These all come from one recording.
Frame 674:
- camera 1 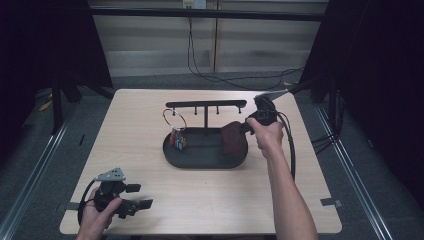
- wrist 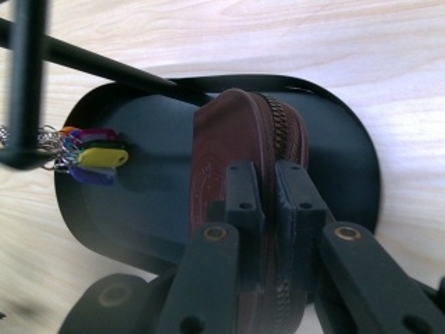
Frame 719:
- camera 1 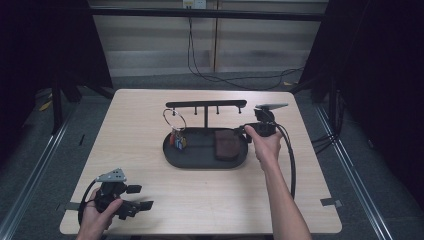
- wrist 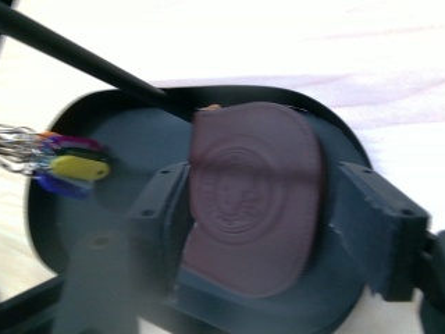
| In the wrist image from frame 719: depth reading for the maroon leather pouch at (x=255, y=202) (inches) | 6 |
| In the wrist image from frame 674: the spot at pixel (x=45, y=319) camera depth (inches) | 14 |
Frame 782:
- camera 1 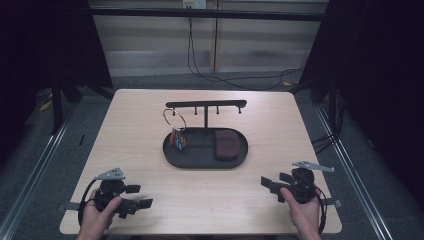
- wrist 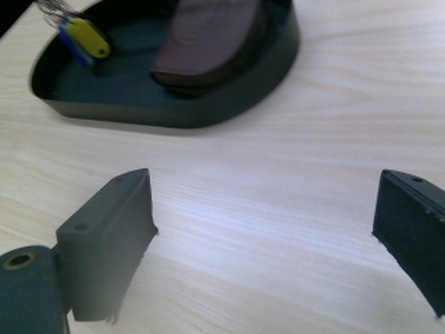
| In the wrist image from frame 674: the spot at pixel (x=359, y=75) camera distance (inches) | 8 |
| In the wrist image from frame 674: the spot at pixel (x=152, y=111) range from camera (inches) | 11 |
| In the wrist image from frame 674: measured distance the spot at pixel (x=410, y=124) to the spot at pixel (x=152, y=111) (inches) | 8 |
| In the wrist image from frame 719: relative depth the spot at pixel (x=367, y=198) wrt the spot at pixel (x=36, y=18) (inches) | -14 |
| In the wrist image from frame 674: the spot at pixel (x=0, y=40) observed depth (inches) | 5 |
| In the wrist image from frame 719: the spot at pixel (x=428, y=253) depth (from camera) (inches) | 3 |
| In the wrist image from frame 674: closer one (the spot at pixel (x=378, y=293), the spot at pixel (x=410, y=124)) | spot at pixel (x=378, y=293) |
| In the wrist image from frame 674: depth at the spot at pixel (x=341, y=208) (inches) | 8 |
